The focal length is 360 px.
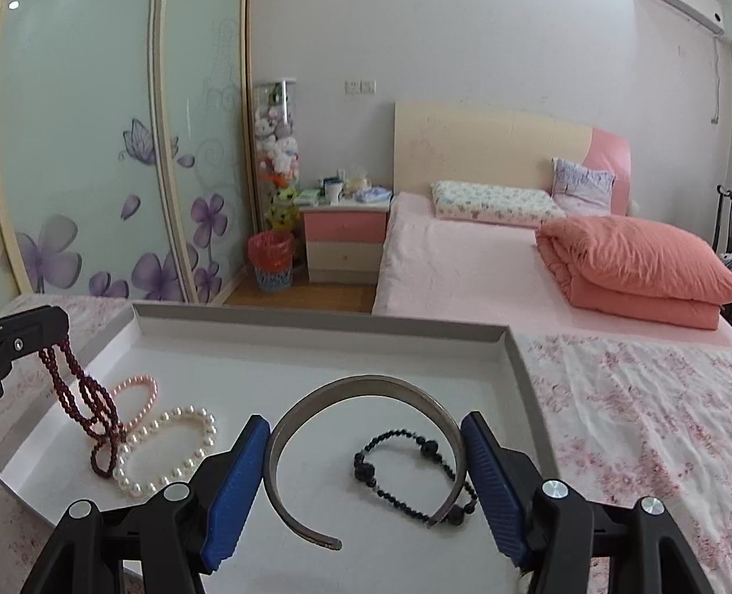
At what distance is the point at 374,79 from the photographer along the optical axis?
1.810 m

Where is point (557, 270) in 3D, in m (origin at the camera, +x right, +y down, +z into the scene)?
(0.668, -0.105, 1.128)

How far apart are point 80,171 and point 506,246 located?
1599mm

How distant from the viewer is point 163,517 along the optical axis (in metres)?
0.058

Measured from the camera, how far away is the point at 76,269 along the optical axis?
0.889m

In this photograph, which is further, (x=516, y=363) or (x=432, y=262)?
(x=432, y=262)

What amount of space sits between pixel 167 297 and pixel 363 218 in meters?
1.044

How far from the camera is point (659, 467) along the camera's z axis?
0.158m

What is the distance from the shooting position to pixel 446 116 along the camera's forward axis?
5.924ft

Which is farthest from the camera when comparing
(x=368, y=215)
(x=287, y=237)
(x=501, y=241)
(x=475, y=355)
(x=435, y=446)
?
(x=287, y=237)

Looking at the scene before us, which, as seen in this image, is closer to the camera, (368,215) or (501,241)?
(501,241)

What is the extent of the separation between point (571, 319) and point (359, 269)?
1254 millimetres

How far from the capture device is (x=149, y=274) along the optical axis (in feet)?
4.246

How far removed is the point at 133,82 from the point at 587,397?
1.611 metres

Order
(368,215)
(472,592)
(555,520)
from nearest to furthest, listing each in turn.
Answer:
(555,520) < (472,592) < (368,215)

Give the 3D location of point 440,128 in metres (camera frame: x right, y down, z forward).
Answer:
(0.416, -0.957, 1.839)

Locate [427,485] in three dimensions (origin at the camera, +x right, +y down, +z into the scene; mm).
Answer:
(33, 100, 170)

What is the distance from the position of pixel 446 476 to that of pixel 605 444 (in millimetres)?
117

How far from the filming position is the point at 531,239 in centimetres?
145.3

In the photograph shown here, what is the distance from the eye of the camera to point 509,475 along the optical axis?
0.251ft

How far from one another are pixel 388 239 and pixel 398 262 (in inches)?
11.49

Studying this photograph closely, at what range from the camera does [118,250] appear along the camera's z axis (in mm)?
1097

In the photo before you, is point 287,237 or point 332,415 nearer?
point 332,415
